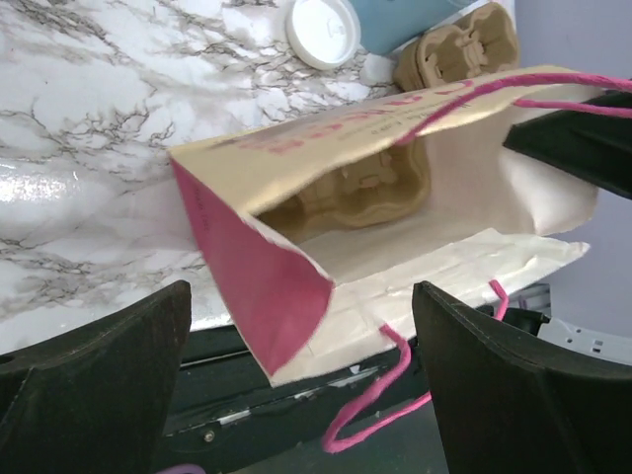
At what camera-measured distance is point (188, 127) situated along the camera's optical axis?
406mm

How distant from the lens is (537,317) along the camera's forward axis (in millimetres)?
521

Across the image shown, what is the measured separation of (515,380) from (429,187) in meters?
0.285

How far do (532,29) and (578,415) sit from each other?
0.950 m

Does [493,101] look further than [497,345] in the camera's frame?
Yes

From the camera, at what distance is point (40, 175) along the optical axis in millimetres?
334

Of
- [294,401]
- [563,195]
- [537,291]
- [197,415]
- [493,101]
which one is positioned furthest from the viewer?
[537,291]

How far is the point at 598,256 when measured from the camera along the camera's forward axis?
0.726 m

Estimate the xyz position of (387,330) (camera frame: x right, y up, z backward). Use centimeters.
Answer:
(3.6, -4.6, -20.2)

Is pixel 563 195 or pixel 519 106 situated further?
pixel 563 195

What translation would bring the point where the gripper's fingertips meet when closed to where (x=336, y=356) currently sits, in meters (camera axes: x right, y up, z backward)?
(0.015, -0.039, -0.043)

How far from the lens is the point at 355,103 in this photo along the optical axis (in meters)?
0.534

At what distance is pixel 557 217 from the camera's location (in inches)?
10.24

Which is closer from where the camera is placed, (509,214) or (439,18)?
(509,214)

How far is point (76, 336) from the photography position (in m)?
0.091

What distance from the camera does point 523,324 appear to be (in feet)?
1.734

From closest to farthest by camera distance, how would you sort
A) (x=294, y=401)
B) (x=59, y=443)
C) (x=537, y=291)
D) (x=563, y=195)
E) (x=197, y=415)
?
(x=59, y=443) → (x=563, y=195) → (x=197, y=415) → (x=294, y=401) → (x=537, y=291)

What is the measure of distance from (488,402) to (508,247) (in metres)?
0.199

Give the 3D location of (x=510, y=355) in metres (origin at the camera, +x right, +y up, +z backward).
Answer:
(0.039, -0.023, -0.078)

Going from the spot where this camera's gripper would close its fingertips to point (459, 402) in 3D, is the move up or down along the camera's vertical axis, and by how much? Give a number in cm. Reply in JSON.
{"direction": "down", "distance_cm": 2.4}

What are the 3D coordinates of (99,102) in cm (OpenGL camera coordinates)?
(-20.7, 13.1, -36.1)

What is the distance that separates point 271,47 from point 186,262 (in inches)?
10.82

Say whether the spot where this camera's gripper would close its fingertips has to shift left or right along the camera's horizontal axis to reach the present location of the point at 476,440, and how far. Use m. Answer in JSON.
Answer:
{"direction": "right", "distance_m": 0.044}

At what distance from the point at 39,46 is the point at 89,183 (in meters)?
0.123

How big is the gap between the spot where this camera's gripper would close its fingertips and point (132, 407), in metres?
0.069

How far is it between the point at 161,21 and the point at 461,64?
0.398 meters

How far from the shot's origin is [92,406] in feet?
0.275
